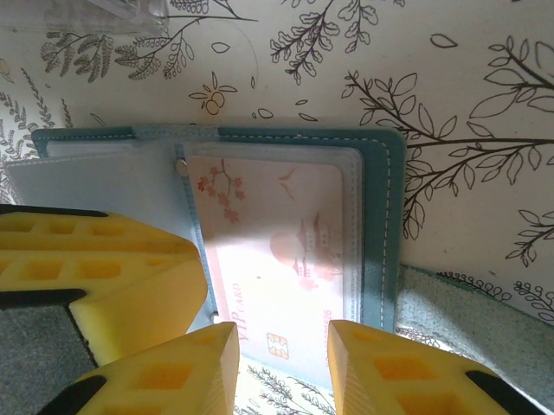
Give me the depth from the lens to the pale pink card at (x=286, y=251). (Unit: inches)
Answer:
4.4 inches
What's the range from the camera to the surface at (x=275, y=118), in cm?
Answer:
10.1 centimetres
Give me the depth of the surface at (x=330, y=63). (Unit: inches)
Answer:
3.4 inches
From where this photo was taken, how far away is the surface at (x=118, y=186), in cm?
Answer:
11.4 centimetres
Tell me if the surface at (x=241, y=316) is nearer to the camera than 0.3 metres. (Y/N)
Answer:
Y
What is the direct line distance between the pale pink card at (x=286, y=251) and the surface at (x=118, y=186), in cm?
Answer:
6.1 centimetres
